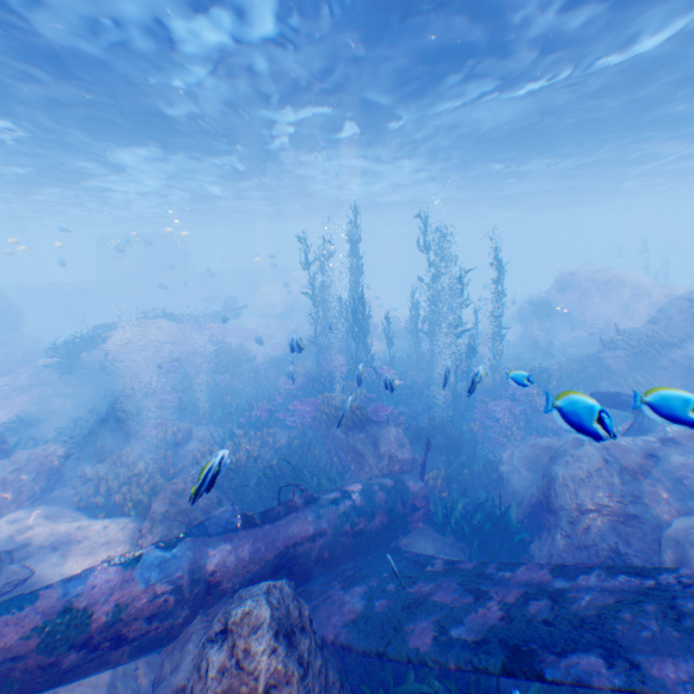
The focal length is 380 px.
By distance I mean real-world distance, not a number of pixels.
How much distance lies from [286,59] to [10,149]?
17.3 metres

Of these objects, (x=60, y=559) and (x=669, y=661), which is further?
(x=60, y=559)

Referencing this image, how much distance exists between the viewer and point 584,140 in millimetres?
21097

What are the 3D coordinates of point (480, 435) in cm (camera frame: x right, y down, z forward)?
(513, 336, 1461)

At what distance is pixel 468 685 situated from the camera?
5509 mm

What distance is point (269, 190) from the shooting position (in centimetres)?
3136

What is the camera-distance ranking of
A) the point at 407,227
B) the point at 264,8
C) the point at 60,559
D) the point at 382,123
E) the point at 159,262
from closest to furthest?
the point at 60,559, the point at 264,8, the point at 382,123, the point at 159,262, the point at 407,227

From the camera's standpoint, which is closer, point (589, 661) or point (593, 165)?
point (589, 661)

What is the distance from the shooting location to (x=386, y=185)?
102 feet

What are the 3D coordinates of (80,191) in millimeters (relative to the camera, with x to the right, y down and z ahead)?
(-20530, -12031, 29642)

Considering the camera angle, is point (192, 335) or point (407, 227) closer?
point (192, 335)

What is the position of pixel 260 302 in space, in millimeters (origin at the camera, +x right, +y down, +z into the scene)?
(-9151, -4784, 40996)

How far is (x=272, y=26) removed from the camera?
1054cm

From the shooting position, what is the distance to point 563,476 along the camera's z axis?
798cm

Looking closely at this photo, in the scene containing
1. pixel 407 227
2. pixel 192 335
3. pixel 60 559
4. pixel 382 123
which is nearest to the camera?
pixel 60 559

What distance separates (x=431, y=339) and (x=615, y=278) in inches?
541

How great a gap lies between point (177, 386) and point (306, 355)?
8576 millimetres

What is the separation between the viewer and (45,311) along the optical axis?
3882 cm

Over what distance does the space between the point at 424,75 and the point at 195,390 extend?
1634 cm

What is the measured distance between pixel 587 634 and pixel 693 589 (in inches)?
49.8

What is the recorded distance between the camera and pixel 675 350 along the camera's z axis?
1428 centimetres

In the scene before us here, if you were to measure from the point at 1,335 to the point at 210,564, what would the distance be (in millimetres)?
30735

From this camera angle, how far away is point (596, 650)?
3.89 meters
